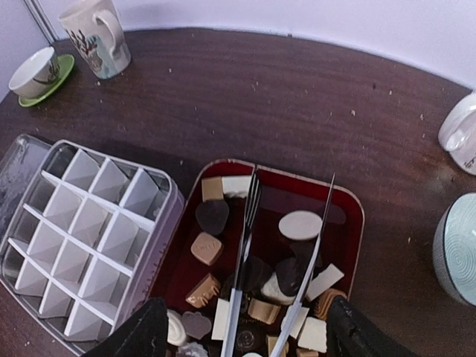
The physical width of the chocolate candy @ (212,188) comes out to 2.0 centimeters.
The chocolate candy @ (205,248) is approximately 2.7 centimeters in width.
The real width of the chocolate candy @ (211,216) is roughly 3.0 centimeters.
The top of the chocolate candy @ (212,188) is 2.2 centimeters above the table.
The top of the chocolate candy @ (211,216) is 2.0 centimeters above the table.
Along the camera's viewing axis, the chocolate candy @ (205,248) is 22.3 centimeters out.
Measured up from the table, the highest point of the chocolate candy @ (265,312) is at 2.5 centimeters.
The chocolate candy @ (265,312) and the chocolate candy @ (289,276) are 3.6 centimeters apart.
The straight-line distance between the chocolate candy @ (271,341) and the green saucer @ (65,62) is 59.7 centimeters.
